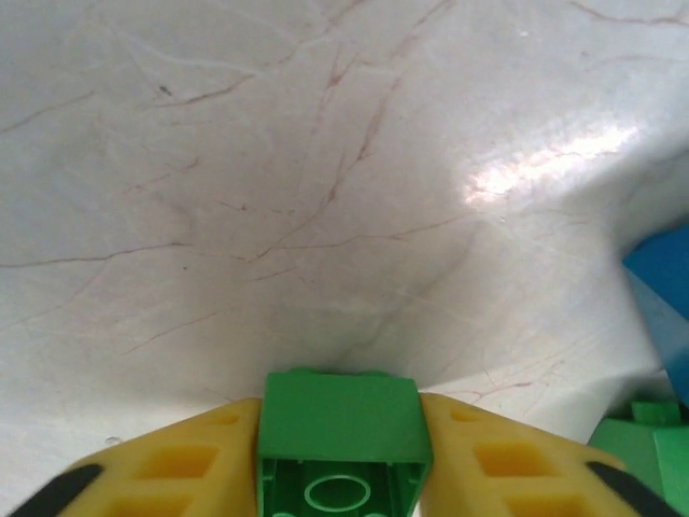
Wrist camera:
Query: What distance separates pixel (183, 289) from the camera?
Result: 8.1 cm.
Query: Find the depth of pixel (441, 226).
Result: 7.6 cm.
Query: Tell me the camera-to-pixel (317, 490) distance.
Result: 8.8 cm.
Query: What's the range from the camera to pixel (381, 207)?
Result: 7.3 cm.
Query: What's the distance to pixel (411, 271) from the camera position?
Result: 8.1 cm.
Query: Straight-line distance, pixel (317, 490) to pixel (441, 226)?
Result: 6.0 cm.
